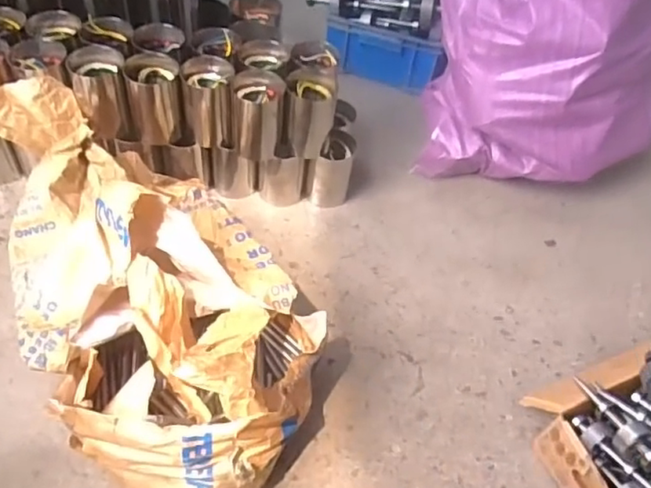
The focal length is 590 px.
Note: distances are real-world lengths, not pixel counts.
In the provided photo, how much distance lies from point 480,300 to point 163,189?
0.594m

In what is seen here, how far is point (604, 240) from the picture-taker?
3.838 ft

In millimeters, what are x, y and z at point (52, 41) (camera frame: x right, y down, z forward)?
(-472, -348, 1016)

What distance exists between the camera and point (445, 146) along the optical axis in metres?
1.190

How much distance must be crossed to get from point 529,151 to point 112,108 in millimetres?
778

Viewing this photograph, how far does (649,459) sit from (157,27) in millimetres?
1017

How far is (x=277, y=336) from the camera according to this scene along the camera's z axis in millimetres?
905

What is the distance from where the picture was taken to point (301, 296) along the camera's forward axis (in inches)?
40.20

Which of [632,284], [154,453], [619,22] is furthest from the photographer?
[632,284]

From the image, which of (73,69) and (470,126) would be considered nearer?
(73,69)

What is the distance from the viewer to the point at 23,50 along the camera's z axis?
995 mm

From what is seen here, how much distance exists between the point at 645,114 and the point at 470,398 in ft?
2.257

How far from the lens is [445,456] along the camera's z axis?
88.2 centimetres

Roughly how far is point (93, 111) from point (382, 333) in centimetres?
62.6

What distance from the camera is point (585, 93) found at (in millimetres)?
1047

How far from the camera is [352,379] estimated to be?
936 millimetres

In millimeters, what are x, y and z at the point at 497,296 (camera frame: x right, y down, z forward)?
(315, 97, 1077)

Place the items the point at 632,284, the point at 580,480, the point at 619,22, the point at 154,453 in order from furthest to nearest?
1. the point at 632,284
2. the point at 619,22
3. the point at 580,480
4. the point at 154,453

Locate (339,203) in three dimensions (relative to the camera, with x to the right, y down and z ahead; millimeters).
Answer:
(28, -81, 1188)

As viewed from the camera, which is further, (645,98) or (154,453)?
(645,98)

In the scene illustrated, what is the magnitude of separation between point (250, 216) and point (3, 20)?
54.4 centimetres

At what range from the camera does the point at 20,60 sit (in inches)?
38.38

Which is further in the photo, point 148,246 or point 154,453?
point 148,246
